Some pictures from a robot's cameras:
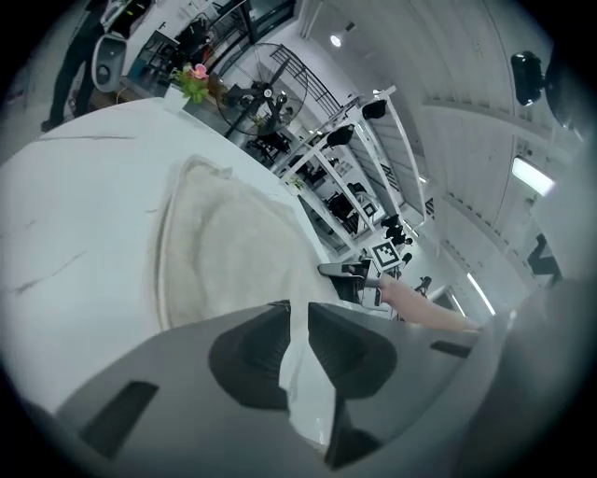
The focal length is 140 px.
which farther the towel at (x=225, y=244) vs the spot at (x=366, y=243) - The spot at (x=366, y=243).
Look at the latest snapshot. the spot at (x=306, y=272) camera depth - 0.30 meters.
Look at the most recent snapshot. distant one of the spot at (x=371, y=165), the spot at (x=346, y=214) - The spot at (x=346, y=214).
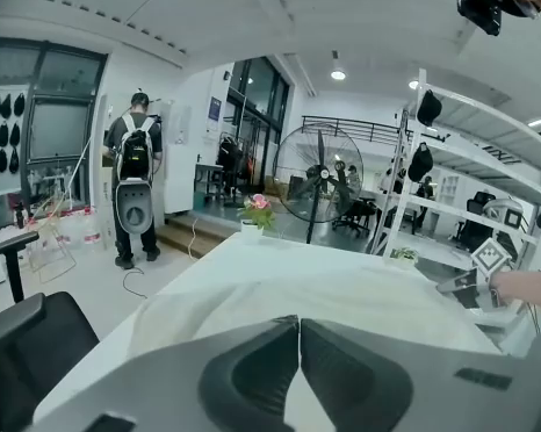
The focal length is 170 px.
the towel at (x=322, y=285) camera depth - 0.38 meters.
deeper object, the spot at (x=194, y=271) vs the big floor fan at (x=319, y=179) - The big floor fan at (x=319, y=179).
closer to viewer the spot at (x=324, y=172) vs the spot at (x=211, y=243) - The spot at (x=324, y=172).
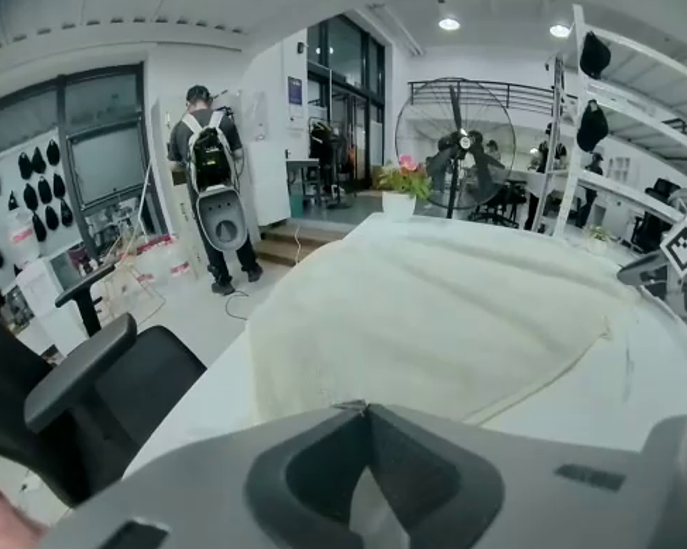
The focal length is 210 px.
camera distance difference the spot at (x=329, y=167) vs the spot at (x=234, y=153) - 2.20 meters.
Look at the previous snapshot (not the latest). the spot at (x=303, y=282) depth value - 0.38 meters.
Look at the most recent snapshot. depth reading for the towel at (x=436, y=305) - 0.20 meters.
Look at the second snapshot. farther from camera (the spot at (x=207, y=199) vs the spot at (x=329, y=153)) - The spot at (x=207, y=199).
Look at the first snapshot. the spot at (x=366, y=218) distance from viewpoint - 1.69 meters.
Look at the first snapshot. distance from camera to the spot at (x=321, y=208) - 1.68 meters.
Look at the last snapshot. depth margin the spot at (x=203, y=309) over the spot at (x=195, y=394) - 1.44 meters.
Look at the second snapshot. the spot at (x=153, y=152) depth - 1.53 meters.
